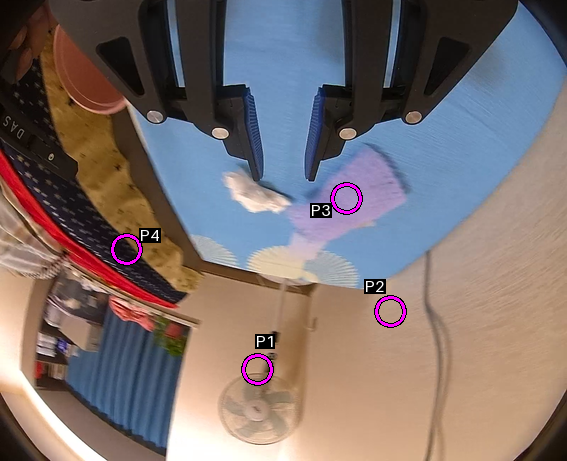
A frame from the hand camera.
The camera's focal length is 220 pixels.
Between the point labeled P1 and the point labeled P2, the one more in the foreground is the point labeled P2.
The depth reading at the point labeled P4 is 521 mm.
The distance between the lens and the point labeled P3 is 242 mm.
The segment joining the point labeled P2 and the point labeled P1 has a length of 1157 mm.
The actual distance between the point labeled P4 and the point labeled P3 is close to 608 mm.
